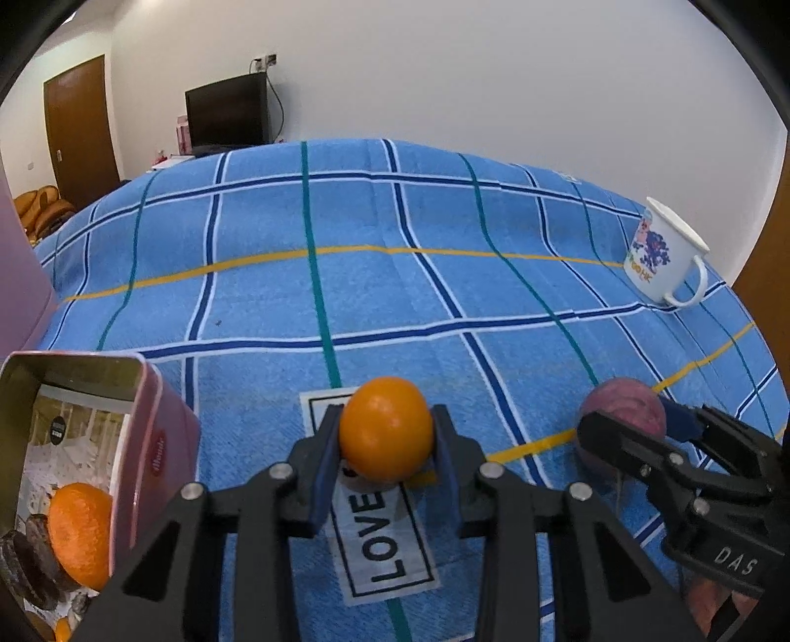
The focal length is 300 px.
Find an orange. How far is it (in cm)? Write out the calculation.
Position in the image: (385, 420)
Edge pixels: (339, 429), (432, 429)
Apparent size = 432 - 339 = 93 px
Physical size ≈ 3.2 cm
Depth = focal length * physical size / apparent size = 300 * 3.2 / 93 = 10.3 cm
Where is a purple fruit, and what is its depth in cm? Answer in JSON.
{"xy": [623, 397], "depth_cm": 10.2}
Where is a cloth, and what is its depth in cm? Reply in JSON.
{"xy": [284, 272], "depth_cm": 19.2}
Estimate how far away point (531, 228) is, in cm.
26.5
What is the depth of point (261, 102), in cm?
108.1
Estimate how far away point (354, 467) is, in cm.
9.8
